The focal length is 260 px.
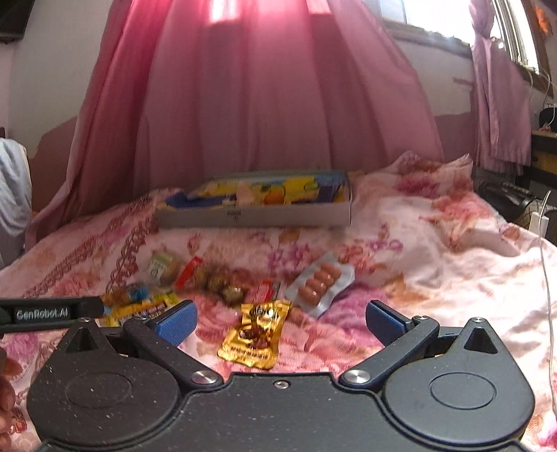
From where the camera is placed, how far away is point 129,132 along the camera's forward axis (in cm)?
63.8

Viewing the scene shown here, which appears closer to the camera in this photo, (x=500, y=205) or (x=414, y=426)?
(x=414, y=426)

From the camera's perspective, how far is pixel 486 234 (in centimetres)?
33.7

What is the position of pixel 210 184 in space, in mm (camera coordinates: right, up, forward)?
(-182, 144, 645)

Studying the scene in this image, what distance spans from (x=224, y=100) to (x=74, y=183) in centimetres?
49.3

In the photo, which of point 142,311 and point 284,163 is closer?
point 142,311

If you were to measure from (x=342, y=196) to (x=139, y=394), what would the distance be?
47.6 centimetres

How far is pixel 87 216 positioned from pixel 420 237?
81.6 centimetres

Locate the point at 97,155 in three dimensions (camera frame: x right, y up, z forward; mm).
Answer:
(-507, 235, 564)

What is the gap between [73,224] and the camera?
1.792 feet

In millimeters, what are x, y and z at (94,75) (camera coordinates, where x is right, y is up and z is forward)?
(-458, 404, 417)

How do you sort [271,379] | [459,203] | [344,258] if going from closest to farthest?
[271,379] < [344,258] < [459,203]

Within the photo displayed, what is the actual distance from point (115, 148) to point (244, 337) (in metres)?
0.674

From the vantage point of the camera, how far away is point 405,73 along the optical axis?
0.459 m

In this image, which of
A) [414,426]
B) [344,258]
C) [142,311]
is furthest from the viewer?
[344,258]

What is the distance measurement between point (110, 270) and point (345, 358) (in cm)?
38.7

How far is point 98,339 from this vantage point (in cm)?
6.4

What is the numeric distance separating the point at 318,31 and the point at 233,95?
31.9 cm

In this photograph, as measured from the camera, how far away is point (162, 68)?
0.531 m

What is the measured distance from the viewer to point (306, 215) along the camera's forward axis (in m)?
0.391

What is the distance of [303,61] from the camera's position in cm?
57.8

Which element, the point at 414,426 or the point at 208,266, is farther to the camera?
the point at 208,266

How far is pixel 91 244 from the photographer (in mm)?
467
